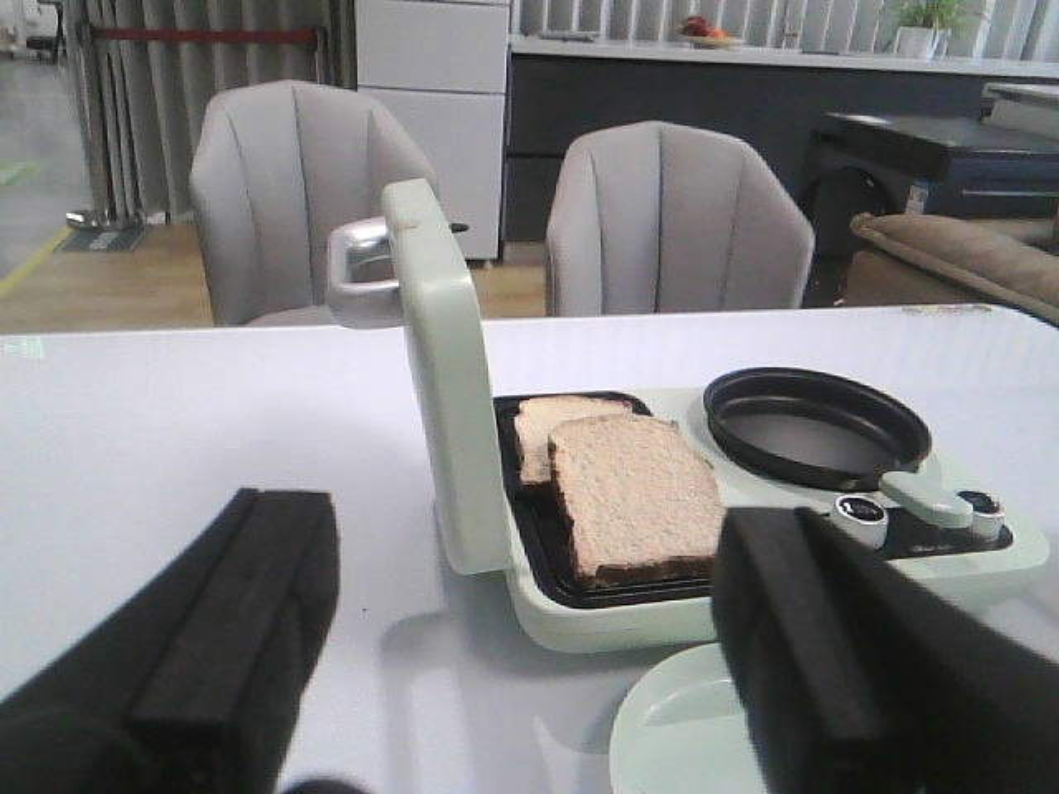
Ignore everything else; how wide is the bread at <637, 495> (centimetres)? The width across the bread at <637, 495> works out to 10.0 cm.
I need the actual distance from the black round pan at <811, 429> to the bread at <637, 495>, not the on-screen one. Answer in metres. The distance from the black round pan at <811, 429> to the bread at <637, 495> is 0.224 m.
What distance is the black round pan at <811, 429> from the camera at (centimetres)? From the lens, the black round pan at <811, 429> is about 64.8 cm away.
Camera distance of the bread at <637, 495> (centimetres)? The depth of the bread at <637, 495> is 49.1 cm.
